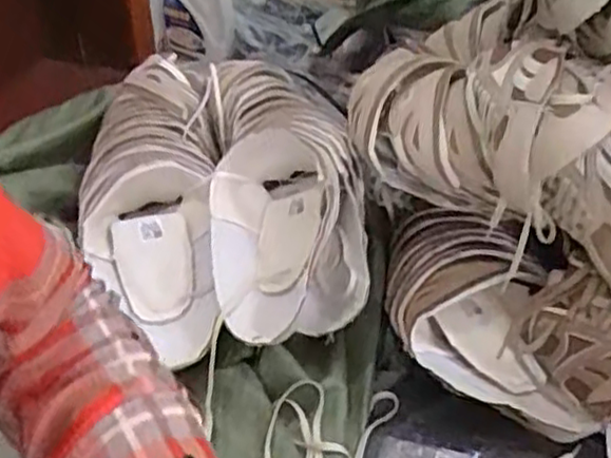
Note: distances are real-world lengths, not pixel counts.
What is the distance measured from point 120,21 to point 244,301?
946mm

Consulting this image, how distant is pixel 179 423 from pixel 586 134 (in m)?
0.45

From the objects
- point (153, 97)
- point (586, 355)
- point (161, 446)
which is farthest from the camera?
point (153, 97)

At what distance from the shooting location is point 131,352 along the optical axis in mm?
331

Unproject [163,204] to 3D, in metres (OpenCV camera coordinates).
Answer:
(-0.164, -0.029, 0.842)

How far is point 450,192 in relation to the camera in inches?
30.54

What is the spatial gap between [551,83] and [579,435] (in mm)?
340

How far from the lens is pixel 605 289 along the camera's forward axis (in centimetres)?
70.7

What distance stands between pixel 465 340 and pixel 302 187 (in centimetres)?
24.0

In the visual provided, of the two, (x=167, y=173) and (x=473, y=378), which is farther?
(x=167, y=173)

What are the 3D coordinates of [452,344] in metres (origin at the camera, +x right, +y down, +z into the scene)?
(0.154, 0.121, 0.767)

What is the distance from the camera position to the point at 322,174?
73.4 centimetres

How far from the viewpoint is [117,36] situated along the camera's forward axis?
1.49 metres

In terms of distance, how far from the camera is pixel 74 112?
40.45 inches

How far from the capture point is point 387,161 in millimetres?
826

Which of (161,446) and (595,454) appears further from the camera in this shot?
(595,454)

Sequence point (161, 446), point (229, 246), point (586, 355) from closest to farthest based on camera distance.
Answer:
point (161, 446) < point (586, 355) < point (229, 246)

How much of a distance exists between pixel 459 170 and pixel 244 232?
239 millimetres

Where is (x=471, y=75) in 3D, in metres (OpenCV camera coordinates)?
(0.171, -0.158, 0.753)

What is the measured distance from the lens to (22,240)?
29.2 centimetres

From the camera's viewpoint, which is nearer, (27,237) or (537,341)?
(27,237)

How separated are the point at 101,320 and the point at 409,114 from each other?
18.72 inches

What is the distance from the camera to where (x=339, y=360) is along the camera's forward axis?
0.76 metres
